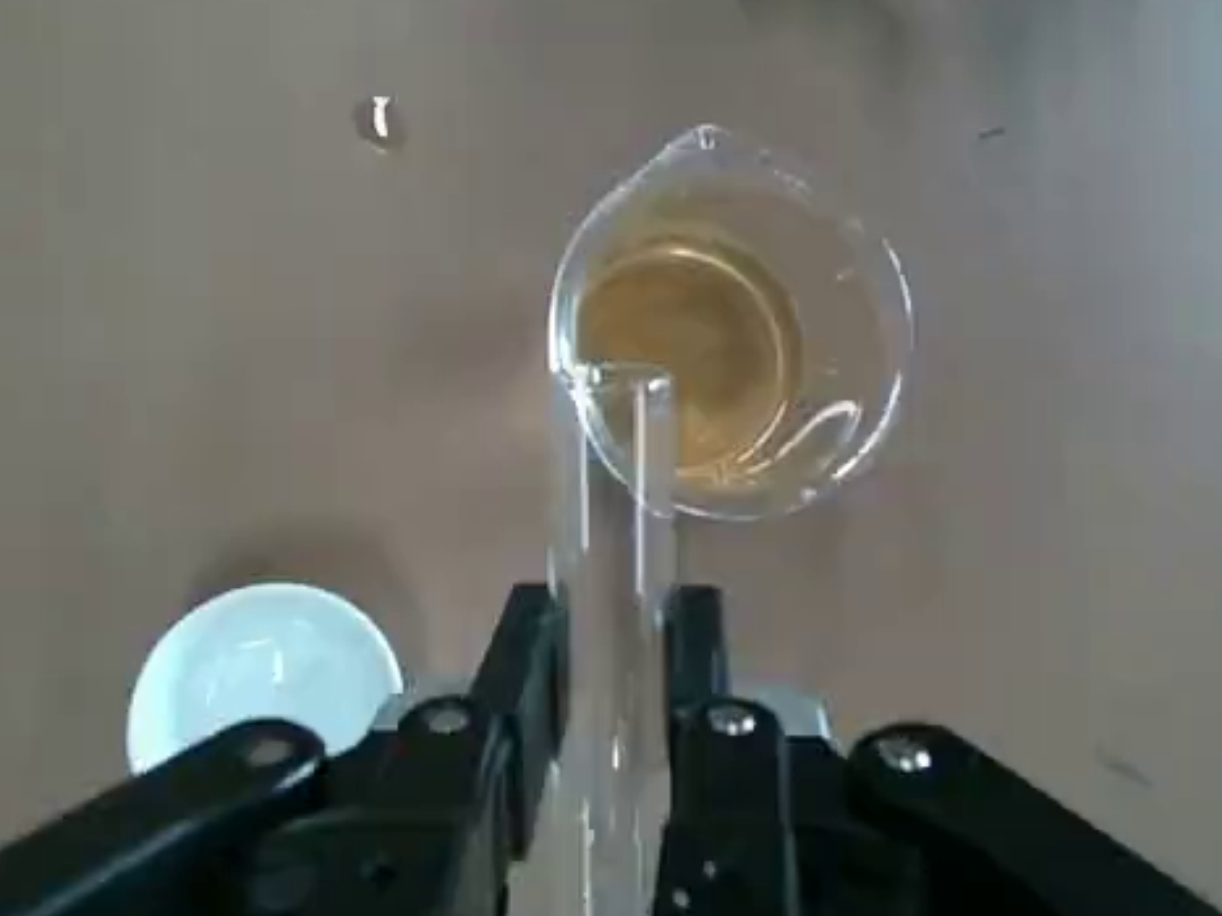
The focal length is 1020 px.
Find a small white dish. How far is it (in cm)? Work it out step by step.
Position in the image: (270, 650)
Edges: (136, 683), (396, 659)
Size in pixels = √((396 − 136)² + (683 − 659)²) = 261 px
Actual size ≈ 6.4 cm
Depth = focal length × actual size ÷ size in pixels = 1020 × 6.4 ÷ 261 = 25.0 cm
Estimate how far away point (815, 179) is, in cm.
32.4
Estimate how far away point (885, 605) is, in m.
0.31
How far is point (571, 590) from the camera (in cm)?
13.6
